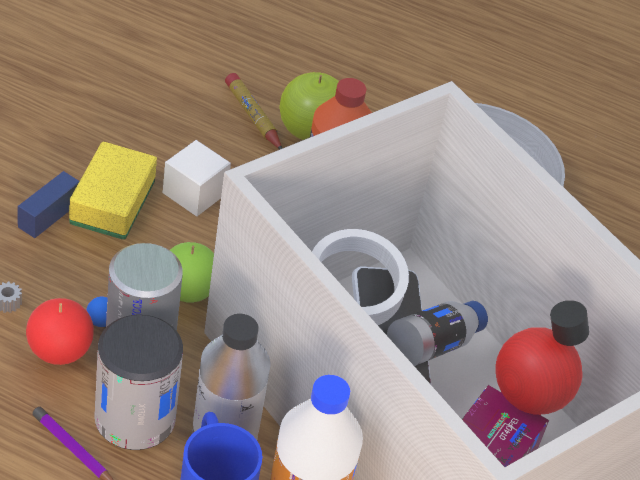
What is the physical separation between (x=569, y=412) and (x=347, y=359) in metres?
0.303

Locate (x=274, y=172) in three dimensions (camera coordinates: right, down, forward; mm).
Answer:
(-40, -60, 1395)

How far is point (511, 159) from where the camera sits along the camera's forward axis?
1.443 meters

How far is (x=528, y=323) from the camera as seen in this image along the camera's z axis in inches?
59.61

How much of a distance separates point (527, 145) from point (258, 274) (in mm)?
462

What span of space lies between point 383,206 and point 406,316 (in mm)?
157

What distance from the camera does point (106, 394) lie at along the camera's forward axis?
4.521 feet

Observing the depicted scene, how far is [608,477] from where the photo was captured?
4.341ft

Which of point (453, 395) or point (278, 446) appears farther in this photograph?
point (453, 395)

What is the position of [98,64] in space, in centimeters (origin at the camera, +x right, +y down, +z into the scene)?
(-25.0, -19.8, 177.6)

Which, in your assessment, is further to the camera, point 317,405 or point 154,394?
point 154,394

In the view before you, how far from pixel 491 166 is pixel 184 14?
538mm

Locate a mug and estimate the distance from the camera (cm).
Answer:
[221,453], 135.6 cm

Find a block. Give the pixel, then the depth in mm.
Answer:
(46, 205), 1572 mm

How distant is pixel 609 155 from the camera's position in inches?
70.33

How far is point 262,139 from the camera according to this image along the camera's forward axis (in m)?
1.728

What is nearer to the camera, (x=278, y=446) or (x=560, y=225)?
(x=278, y=446)

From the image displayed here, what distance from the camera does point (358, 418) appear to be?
1.332m

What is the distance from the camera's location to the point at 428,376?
4.756 ft
